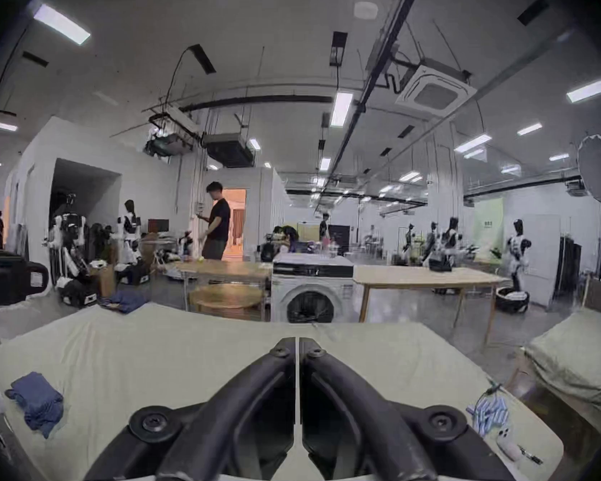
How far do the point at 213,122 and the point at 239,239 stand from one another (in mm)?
4001

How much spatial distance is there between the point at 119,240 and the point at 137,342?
133.65 inches

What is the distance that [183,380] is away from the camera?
0.47 meters

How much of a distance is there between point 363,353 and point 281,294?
0.79 metres

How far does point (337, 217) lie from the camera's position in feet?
23.99

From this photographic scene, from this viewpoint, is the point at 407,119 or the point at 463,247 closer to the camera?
the point at 463,247

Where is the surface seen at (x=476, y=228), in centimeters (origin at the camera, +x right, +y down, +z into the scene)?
(436.3, -35.5, 382.6)

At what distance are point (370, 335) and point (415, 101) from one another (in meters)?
3.46

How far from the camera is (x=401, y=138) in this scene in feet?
22.91

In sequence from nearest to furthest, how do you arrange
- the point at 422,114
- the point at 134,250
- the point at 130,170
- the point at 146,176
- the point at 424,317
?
the point at 424,317
the point at 134,250
the point at 130,170
the point at 146,176
the point at 422,114

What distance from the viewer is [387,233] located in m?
7.16

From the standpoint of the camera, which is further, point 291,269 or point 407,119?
point 407,119

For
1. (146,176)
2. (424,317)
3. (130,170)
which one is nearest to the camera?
(424,317)

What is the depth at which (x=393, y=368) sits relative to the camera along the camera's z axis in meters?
0.61

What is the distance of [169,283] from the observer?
327.7 centimetres

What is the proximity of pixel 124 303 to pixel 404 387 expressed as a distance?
141.3 centimetres

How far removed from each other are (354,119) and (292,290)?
4.15 meters

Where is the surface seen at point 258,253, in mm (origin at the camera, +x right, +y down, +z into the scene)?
(-601, 180, 2874)

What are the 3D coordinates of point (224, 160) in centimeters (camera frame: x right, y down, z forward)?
(-227.3, -242.5, 559.2)

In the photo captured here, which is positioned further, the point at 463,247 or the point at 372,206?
the point at 372,206

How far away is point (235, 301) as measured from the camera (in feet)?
5.52

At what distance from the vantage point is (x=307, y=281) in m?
1.39

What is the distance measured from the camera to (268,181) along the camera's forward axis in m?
6.35
